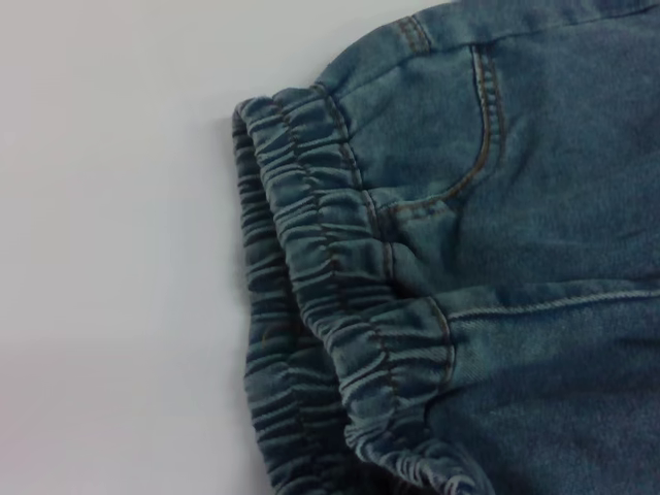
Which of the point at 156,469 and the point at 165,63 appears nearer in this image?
the point at 156,469

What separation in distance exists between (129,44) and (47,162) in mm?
92

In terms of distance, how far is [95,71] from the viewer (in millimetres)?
384

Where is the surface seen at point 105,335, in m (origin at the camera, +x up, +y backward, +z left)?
(-0.043, -0.319, 0.110)

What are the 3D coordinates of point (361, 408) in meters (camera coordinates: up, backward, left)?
(-0.071, -0.282, -0.017)

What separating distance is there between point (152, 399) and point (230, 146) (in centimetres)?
14.8

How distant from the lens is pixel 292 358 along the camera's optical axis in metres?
0.31

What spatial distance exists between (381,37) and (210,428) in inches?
9.43

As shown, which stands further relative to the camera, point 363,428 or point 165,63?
point 165,63

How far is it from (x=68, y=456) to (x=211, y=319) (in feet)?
0.30

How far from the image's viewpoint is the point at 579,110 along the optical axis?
382 millimetres

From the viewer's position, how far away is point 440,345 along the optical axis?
0.983 ft

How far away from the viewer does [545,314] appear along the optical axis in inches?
12.64

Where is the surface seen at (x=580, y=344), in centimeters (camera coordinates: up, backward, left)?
(-4.8, -32.0, -13.0)

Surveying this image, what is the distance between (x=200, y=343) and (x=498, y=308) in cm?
15.1

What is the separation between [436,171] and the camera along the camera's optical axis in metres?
0.36

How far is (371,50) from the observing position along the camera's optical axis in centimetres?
37.0

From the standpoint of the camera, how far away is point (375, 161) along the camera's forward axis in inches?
13.79

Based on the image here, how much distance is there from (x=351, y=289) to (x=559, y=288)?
110mm

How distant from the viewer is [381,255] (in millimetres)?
318
